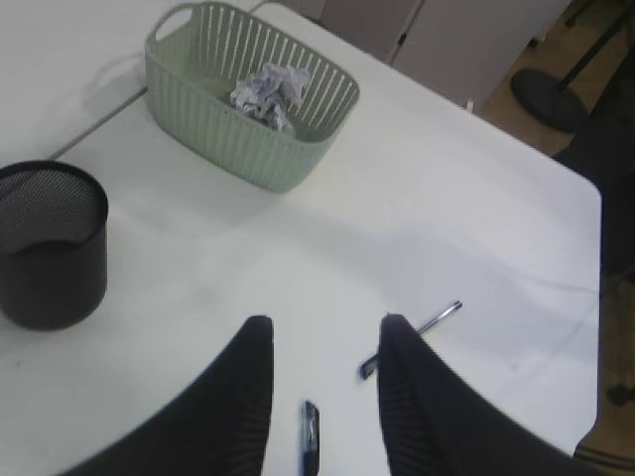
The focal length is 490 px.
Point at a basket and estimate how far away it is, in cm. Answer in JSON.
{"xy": [194, 64], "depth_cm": 57.6}
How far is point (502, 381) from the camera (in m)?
0.49
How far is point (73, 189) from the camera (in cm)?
35.5
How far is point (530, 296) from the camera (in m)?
0.58
